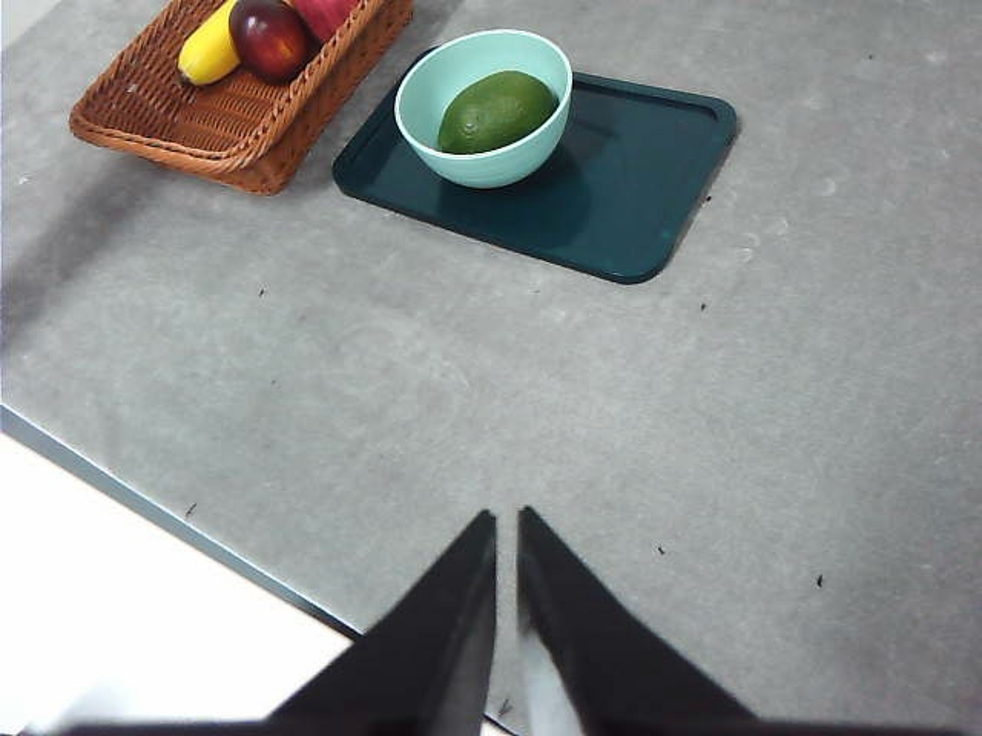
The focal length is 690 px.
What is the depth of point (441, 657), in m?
0.076
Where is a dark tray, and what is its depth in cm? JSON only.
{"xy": [629, 184], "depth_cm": 47.1}
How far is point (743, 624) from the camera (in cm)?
33.0
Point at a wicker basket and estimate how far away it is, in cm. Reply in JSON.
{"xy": [232, 115], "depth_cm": 57.7}
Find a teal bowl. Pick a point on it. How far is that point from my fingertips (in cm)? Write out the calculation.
Where the fingertips would meet: pixel (508, 531), depth: about 12.3 cm
Teal bowl: pixel (491, 169), depth: about 44.3 cm
Ahead = object depth - fingertip depth = 44.3 - 12.3 = 32.0 cm
Right of the fingertips: about -0.8 cm
Down from the fingertips: about -15.6 cm
Distance = sqrt(ahead^2 + right^2 + down^2) = sqrt(32.0^2 + (-0.8)^2 + (-15.6)^2) = 35.6 cm
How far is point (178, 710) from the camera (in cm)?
36.1
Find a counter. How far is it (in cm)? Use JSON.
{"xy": [507, 385], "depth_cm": 41.6}
